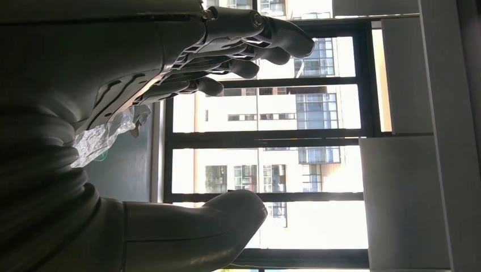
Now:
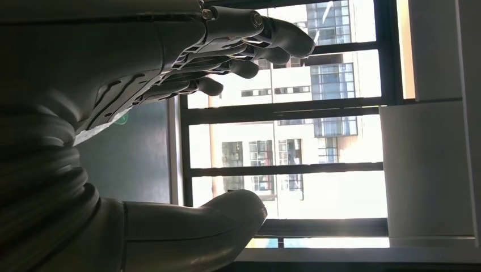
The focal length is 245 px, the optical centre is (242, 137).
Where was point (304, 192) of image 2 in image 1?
[287, 220]
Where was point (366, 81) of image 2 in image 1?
[348, 112]
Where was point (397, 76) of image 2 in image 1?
[375, 110]
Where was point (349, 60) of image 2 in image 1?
[333, 91]
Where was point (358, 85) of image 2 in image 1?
[340, 114]
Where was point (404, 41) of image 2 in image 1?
[380, 78]
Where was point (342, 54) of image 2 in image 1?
[325, 86]
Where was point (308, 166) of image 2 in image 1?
[292, 195]
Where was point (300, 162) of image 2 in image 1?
[284, 188]
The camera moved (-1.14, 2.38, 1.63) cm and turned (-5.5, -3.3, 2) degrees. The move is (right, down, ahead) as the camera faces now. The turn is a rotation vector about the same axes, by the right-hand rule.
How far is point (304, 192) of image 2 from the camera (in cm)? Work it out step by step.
Match in image 1: (287, 220)
Lens distortion: small
Without the rotation = (287, 220) rotated by (5.5, 3.3, -2) degrees = (303, 194)
Parallax in y = 194 - 192 = 2 px, too small to triangulate
Depth ≈ 205.7 cm
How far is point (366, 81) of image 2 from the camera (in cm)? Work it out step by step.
Match in image 1: (348, 112)
Lens distortion: small
Without the rotation = (348, 112) rotated by (5.5, 3.3, -2) degrees = (366, 83)
Parallax in y = 83 - 81 = 2 px, too small to triangulate
Depth ≈ 193.8 cm
